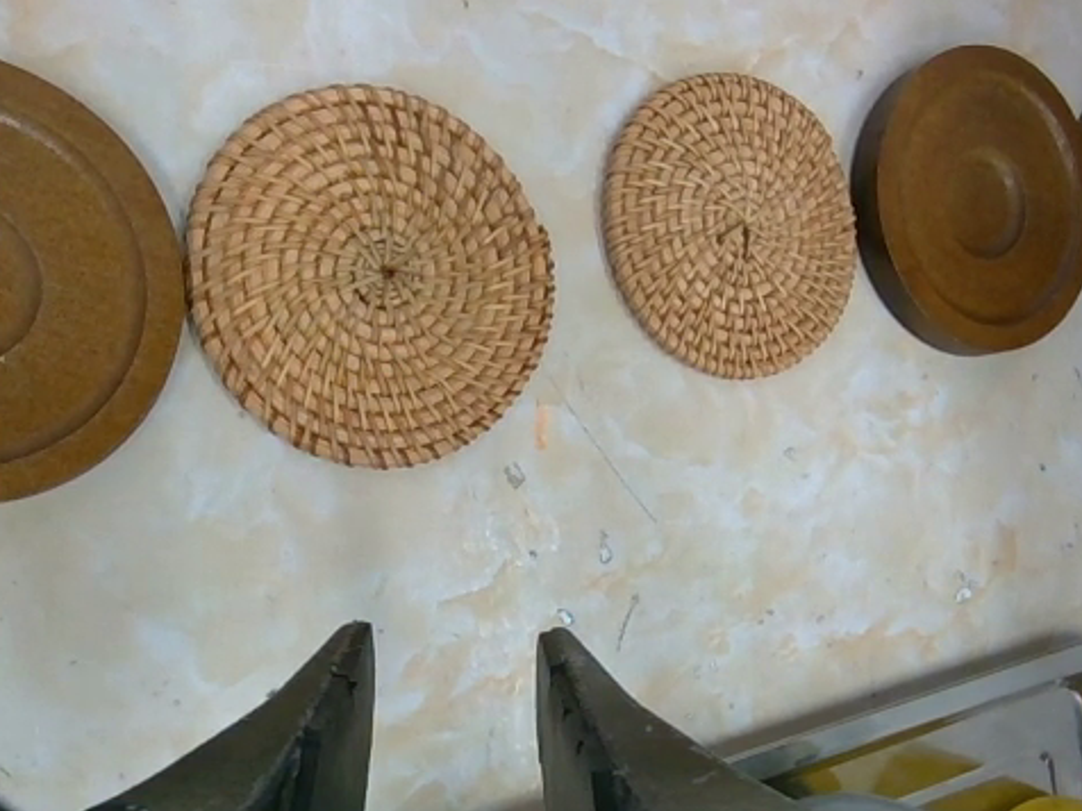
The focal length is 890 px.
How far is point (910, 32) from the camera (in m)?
0.318
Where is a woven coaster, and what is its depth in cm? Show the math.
Pixel: (371, 276)
Edge pixels: (230, 140), (501, 411)
Apparent size = √((501 - 230)² + (411 - 140)²) = 383 px
Real size ≈ 10.5 cm
Depth = focal length · real size / apparent size = 890 · 10.5 / 383 = 24.4 cm
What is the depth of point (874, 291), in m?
0.315
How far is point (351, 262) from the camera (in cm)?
24.8
